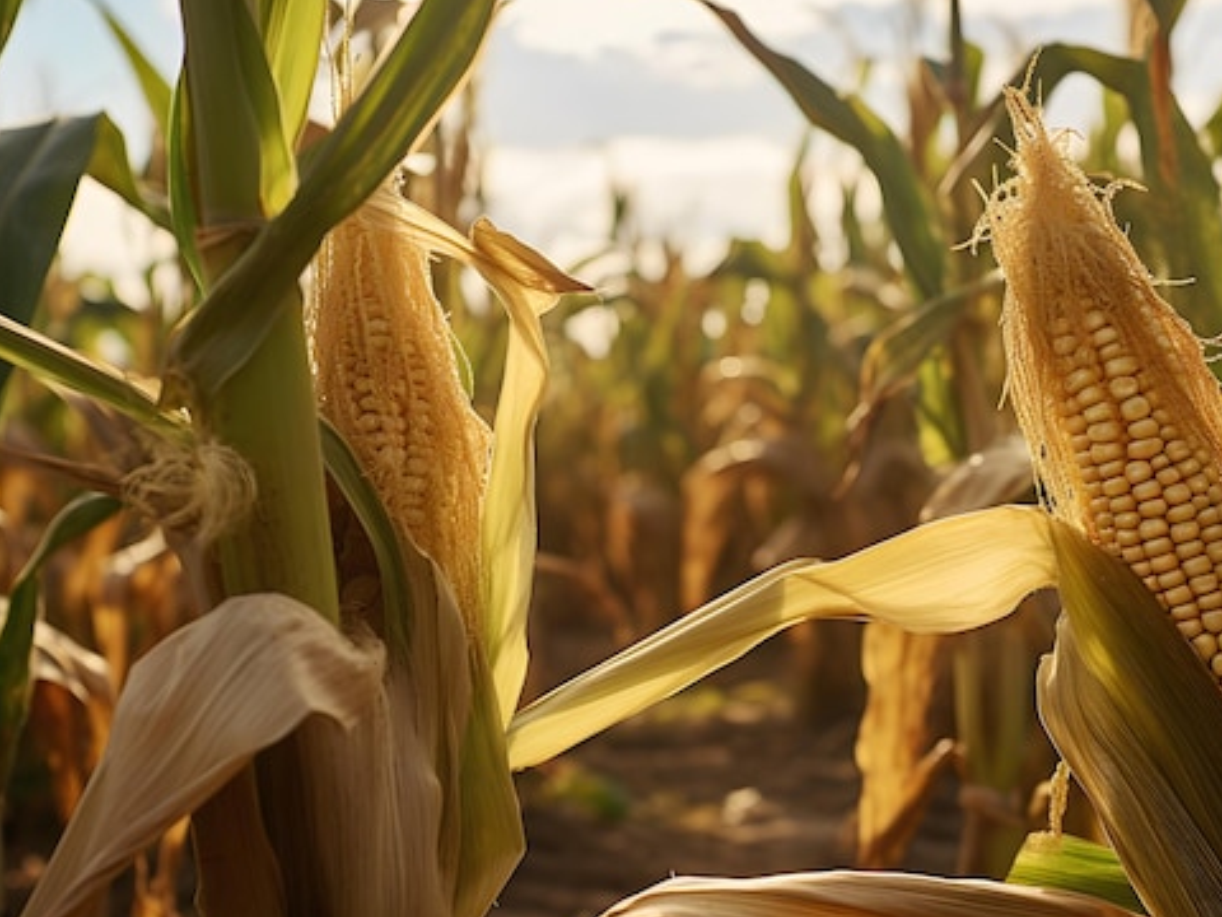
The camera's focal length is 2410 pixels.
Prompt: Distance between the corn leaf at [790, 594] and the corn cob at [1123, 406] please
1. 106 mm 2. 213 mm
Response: 1

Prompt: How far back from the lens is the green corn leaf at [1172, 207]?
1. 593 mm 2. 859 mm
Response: 2

